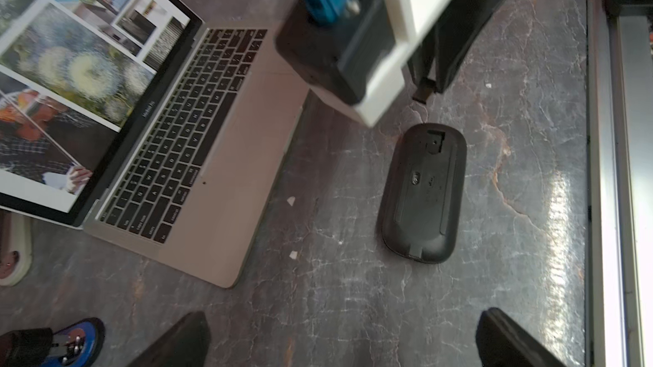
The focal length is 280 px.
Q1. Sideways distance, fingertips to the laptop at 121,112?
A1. Left by 273mm.

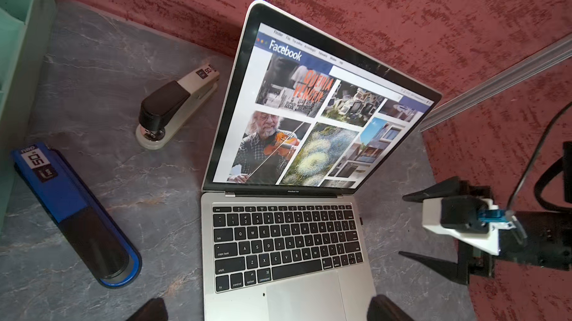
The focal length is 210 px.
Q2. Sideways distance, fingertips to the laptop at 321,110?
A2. Right by 63mm.

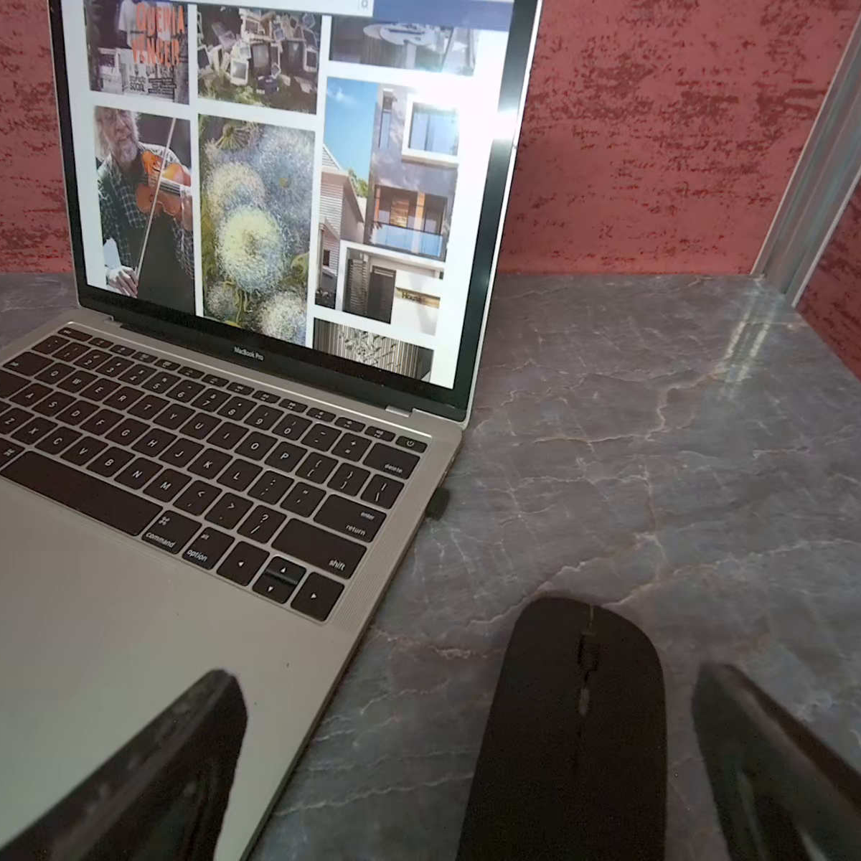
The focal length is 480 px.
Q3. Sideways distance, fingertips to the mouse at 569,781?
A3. Right by 32mm.

